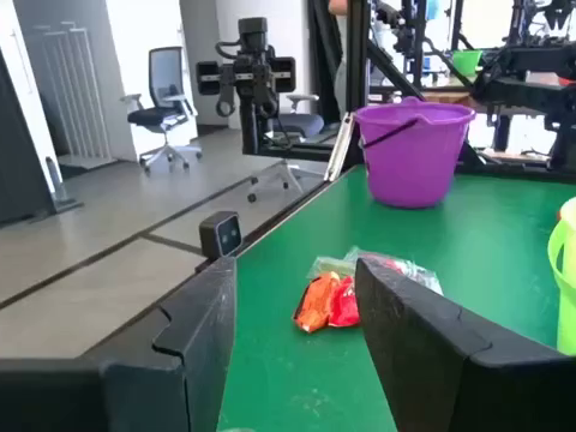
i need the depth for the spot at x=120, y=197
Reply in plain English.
In camera coordinates, the spot at x=120, y=197 has a depth of 3.19 m.

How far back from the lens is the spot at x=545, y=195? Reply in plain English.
The spot at x=545, y=195 is at a depth of 0.57 m.

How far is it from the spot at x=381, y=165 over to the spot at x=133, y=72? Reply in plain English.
Taking depth into account, the spot at x=381, y=165 and the spot at x=133, y=72 are 3.69 m apart.

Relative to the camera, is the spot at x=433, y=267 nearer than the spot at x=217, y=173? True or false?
true

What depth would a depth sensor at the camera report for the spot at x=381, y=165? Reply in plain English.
The spot at x=381, y=165 is at a depth of 0.56 m.

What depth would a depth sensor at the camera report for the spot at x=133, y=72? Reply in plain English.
From the viewpoint of this photo, the spot at x=133, y=72 is 3.63 m away.

